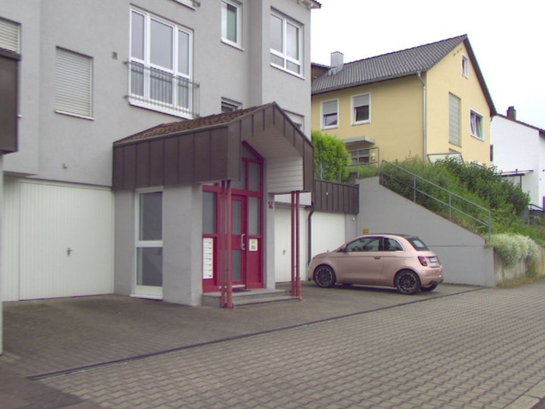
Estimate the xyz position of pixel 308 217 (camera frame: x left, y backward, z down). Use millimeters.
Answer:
(-1128, -19329, 407)

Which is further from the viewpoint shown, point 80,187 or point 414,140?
point 414,140

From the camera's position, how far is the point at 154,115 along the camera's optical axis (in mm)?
13702

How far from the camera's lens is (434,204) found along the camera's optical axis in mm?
20477

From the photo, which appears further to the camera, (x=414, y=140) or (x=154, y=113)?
(x=414, y=140)

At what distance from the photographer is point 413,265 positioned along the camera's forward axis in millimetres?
15209

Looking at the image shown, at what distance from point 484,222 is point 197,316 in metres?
13.4

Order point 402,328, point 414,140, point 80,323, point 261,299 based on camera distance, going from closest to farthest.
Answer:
point 80,323, point 402,328, point 261,299, point 414,140

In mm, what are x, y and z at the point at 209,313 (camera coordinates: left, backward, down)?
(1108, -10021, 1832)

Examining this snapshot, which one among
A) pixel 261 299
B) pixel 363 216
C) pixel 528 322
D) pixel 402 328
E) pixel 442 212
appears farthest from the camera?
pixel 363 216

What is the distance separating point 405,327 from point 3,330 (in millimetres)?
6157

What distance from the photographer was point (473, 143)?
1315 inches

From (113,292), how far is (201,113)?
523cm

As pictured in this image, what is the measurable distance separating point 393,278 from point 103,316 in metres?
8.59

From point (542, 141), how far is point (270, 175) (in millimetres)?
38974

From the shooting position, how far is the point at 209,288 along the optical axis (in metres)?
11.8

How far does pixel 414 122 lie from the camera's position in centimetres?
2842

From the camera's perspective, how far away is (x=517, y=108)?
52338 mm

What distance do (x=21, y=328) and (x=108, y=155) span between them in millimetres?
5436

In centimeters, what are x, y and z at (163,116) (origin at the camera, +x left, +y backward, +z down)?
(266, -1397, -207)

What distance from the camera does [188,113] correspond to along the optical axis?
14.8 meters

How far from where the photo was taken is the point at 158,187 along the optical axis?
12.0 m

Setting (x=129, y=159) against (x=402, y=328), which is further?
(x=129, y=159)
